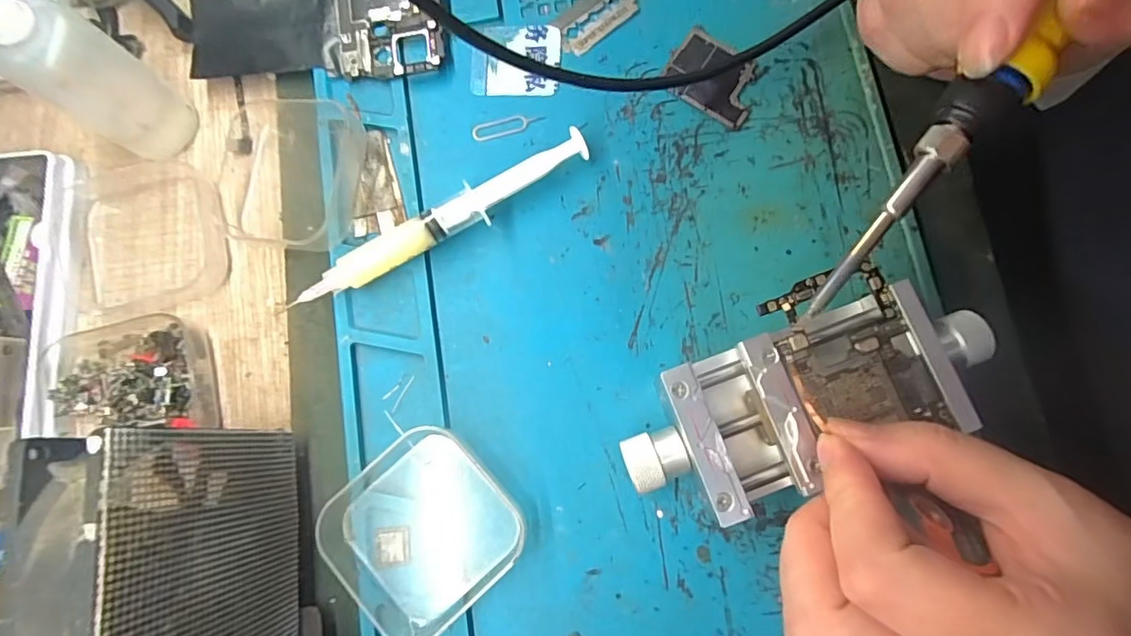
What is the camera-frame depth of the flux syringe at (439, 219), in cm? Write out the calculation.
Opposite edges: (292, 306), (586, 143)
Real span across the line of sight ≈ 14.1 cm
Span in pixels = √((586 - 292)² + (306 - 143)²) = 336 px
Focal length ≈ 540 px
Distance from the camera = focal length · real span / span in pixels = 540 · 14.1 / 336 = 22.7 cm
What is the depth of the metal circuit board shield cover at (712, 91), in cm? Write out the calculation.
Opposite edges: (669, 60), (749, 113)
Real span across the line of sight ≈ 4.3 cm
Span in pixels = √((749 - 669)² + (113 - 60)²) = 96 px
Distance from the camera = focal length · real span / span in pixels = 540 · 4.3 / 96 = 24.2 cm
